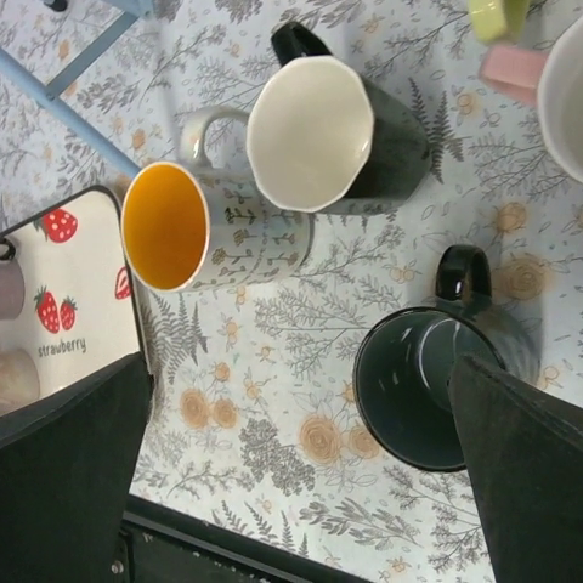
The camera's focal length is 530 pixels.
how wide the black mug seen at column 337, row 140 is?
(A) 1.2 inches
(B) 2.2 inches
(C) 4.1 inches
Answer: C
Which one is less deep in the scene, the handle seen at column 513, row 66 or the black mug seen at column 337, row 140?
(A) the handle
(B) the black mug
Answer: A
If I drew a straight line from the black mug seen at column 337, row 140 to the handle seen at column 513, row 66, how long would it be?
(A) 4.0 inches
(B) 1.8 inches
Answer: A
